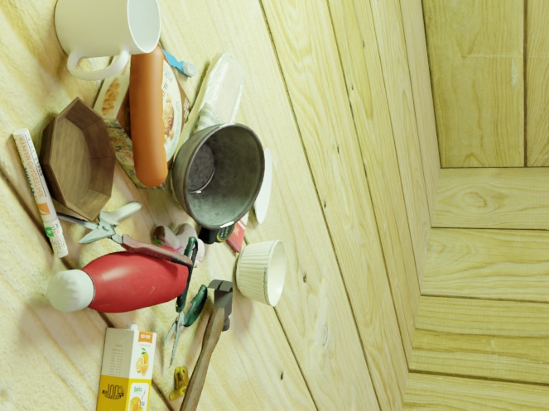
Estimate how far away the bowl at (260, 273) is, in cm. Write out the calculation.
Edge pixels: (270, 240), (270, 306)
Physical span parallel to the image plane ≈ 11.4 cm
Apparent span = 306 - 240 = 66 px
Focal length ≈ 760 px
Depth = focal length * physical span / apparent span = 760 * 11.4 / 66 = 131.3 cm
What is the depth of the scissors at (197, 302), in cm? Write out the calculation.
Edge pixels: (198, 237), (170, 367)
Physical span parallel to the image plane ≈ 18.7 cm
Apparent span = sqrt((198 - 170)^2 + (367 - 237)^2) = 133 px
Depth = focal length * physical span / apparent span = 760 * 18.7 / 133 = 106.9 cm
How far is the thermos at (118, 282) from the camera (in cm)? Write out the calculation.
Edge pixels: (46, 290), (190, 274)
Physical span parallel to the image plane ≈ 16.9 cm
Apparent span = sqrt((190 - 46)^2 + (290 - 274)^2) = 145 px
Depth = focal length * physical span / apparent span = 760 * 16.9 / 145 = 88.6 cm
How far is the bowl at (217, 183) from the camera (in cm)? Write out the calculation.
Edge pixels: (217, 124), (217, 230)
Physical span parallel to the image plane ≈ 14.3 cm
Apparent span = 230 - 124 = 106 px
Depth = focal length * physical span / apparent span = 760 * 14.3 / 106 = 102.5 cm
